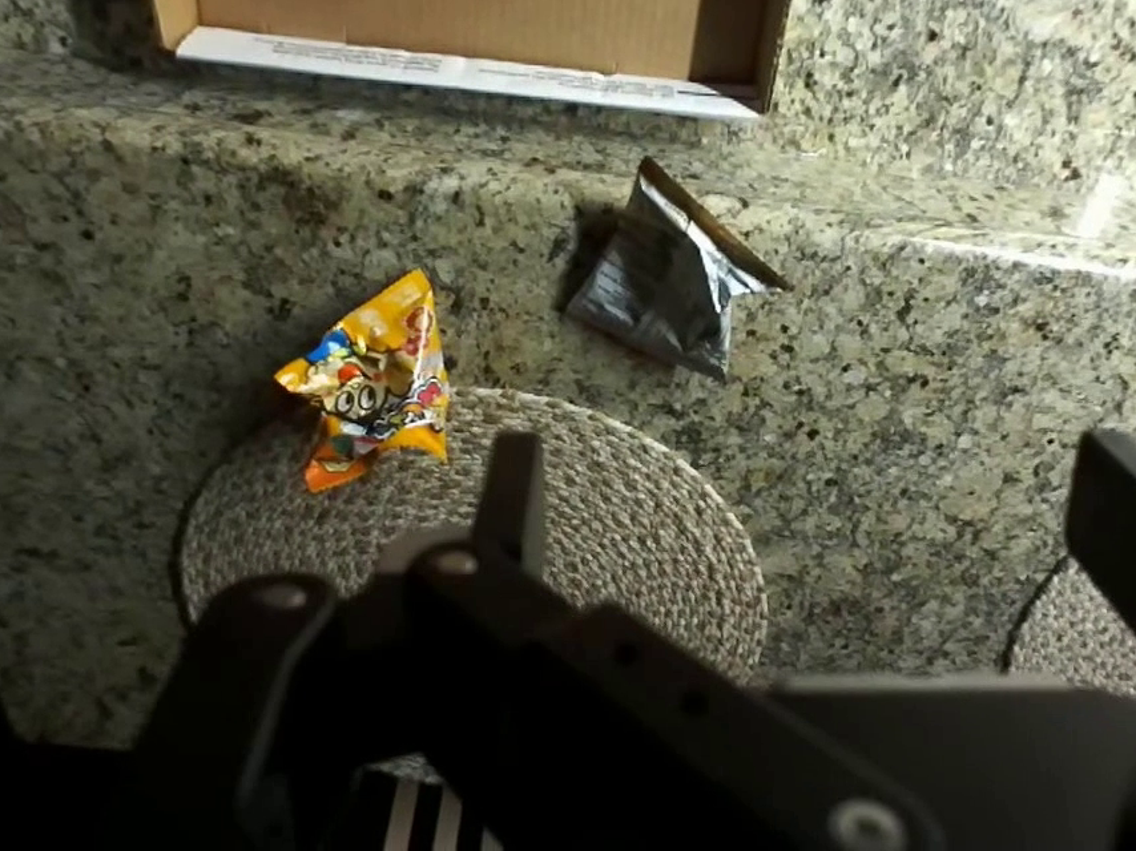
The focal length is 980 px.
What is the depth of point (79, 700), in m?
0.69
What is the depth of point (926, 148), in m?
0.59
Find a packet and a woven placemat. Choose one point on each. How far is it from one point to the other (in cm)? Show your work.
Packet: at (374, 376), depth ≈ 50.4 cm
Woven placemat: at (652, 549), depth ≈ 61.3 cm
Difference in the image plane ≈ 18.2 cm
Depth difference = 61.3 - 50.4 = 10.9 cm
Distance = sqrt(difference in the image plane^2 + depth difference^2) = sqrt(18.2^2 + 10.9^2) = 21.2 cm
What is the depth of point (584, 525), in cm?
59.9
